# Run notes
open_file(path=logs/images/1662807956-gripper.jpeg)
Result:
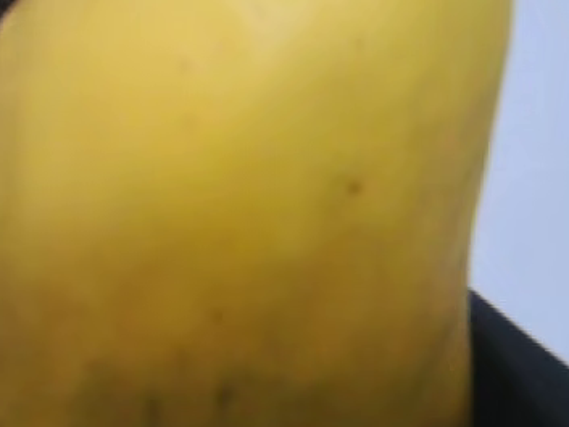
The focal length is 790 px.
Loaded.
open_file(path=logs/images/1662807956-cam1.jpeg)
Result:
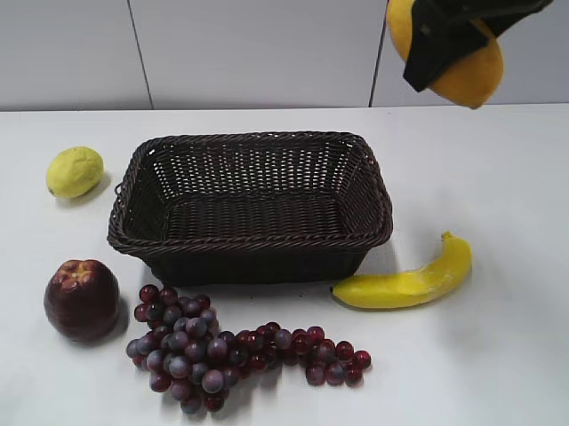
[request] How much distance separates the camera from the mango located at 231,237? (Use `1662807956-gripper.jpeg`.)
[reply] Around 68 mm
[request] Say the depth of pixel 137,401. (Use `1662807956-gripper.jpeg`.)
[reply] Around 72 mm
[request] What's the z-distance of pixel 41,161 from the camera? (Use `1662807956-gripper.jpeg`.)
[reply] Around 68 mm
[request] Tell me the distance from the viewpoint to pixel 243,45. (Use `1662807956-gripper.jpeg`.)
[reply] Around 65 mm
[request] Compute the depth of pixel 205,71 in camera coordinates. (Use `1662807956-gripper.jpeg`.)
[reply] Around 64 mm
